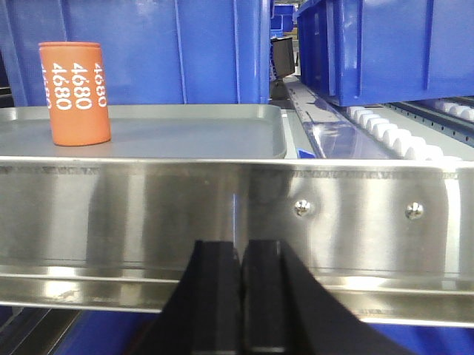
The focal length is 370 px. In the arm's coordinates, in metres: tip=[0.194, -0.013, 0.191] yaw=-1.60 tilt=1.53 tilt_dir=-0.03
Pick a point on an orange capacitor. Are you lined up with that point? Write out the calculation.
Orange capacitor: pixel (74, 92)
Where the gripper would land if lowered vertically: (237, 256)
Gap right in the image ≈ -0.124 m
Gap up in the image ≈ 0.190 m
Image right, in the arm's axes = (cos(yaw), sin(yaw)) = (cos(-1.60), sin(-1.60)) = (-0.029, -1.000)
Image up, in the arm's axes = (-sin(yaw), cos(yaw)) = (1.000, -0.029)
Move = gap right × image right + gap up × image up = -0.124 × (-0.029, -1.000) + 0.190 × (1.000, -0.029) = (0.194, 0.118) m
Target = tip + move = (0.194, -0.013) + (0.194, 0.118) = (0.388, 0.105) m
Length of the move = √(0.194² + 0.118²) = 0.227 m
Lined up (within 0.02 m)? 0.227 ≥ 0.02, so no
